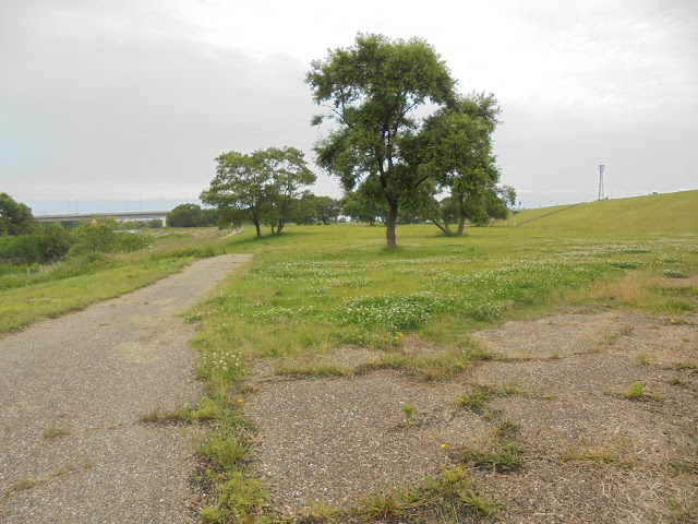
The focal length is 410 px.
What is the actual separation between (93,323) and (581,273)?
60.4 feet

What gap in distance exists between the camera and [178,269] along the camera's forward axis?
26.7m

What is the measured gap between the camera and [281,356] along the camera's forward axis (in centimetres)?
840

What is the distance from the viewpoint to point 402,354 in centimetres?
821

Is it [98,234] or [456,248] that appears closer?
[456,248]

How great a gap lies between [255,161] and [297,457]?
2370 inches

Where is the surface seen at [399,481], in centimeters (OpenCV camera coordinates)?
(54, 233, 434)

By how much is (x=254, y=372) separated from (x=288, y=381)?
0.80m

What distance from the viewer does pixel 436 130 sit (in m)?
29.8

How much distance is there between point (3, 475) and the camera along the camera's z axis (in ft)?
15.1

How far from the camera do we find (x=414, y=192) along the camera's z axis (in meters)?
32.2

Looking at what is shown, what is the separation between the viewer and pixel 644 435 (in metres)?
4.98

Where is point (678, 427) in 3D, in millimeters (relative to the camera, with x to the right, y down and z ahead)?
(4148, 2077, 5137)

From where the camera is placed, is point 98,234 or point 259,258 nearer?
point 259,258

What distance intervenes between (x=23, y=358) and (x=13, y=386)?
1.98 meters

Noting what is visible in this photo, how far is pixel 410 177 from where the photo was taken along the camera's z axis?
31.4m

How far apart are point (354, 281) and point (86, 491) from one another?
13.9m

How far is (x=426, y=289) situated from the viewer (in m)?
15.3

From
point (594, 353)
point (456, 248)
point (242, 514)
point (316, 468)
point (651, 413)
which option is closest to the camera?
point (242, 514)

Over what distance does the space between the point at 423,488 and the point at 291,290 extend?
12575 mm

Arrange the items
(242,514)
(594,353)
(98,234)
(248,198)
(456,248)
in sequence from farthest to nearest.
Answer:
(248,198), (98,234), (456,248), (594,353), (242,514)

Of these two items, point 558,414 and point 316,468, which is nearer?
point 316,468

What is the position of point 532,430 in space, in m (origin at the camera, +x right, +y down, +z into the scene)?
(2.34, 2.14, 5.19)
